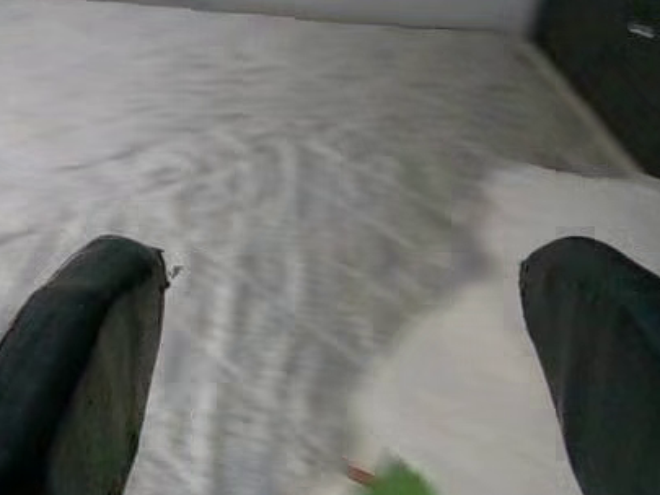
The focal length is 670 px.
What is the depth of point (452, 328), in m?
0.471
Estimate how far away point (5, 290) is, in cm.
65.9
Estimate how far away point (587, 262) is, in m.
0.091
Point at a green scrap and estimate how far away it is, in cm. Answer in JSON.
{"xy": [403, 489], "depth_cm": 36.3}
